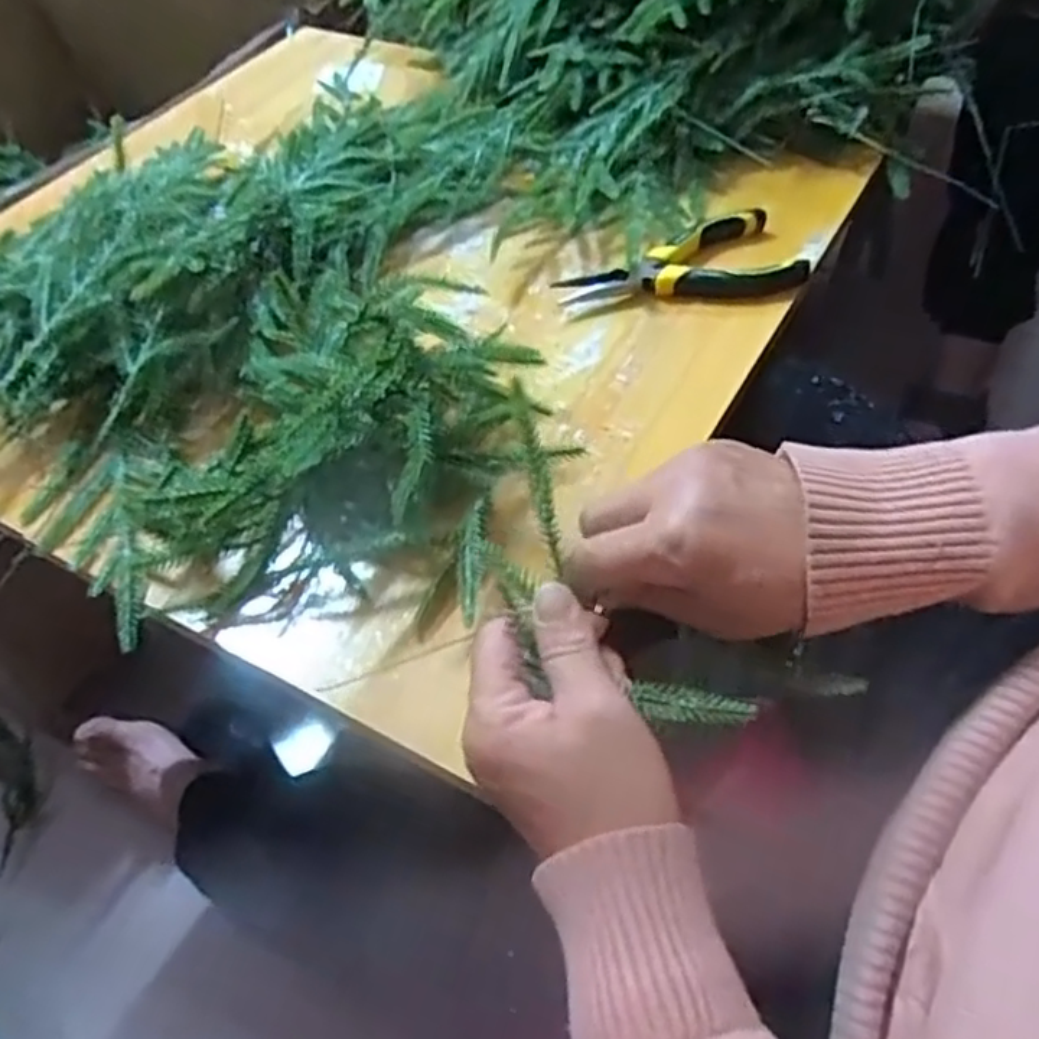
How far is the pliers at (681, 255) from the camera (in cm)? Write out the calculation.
Edge pixels: (551, 287), (766, 217)
Actual size across the view ≈ 15.1 cm
Size in pixels = √((766 - 551)² + (287 - 217)²) = 226 px
Focal length ≈ 890 px
Depth = focal length · actual size / size in pixels = 890 · 15.1 / 226 = 59.5 cm
